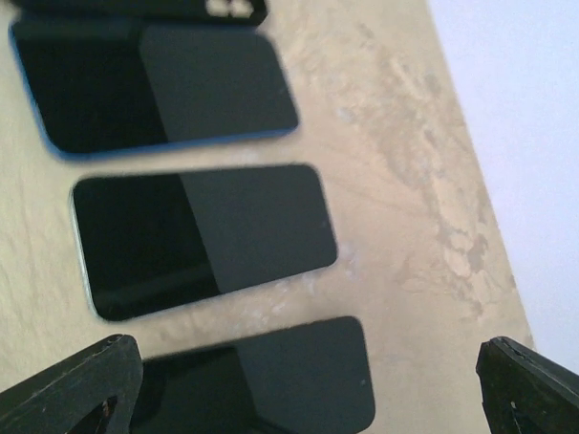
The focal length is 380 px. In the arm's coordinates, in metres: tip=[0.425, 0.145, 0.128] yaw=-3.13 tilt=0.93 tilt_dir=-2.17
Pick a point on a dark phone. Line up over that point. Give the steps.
Dark phone: pixel (117, 85)
Where the gripper would land: (167, 341)
Offset right in the image ≈ -0.041 m
Offset up in the image ≈ 0.123 m
Image right, in the arm's axes = (cos(yaw), sin(yaw)) = (cos(-3.13), sin(-3.13)) = (-1.000, -0.012)
Image up, in the arm's axes = (-sin(yaw), cos(yaw)) = (0.012, -1.000)
Move = offset right × image right + offset up × image up = -0.041 × (-1.000, -0.012) + 0.123 × (0.012, -1.000) = (0.042, -0.123) m
Target = tip + move = (0.425, 0.145) + (0.042, -0.123) = (0.467, 0.022) m
Length of the move = √(0.042² + (-0.123)²) = 0.130 m
Lined up before moving (within 0.02 m)? 0.130 ≥ 0.02, so no
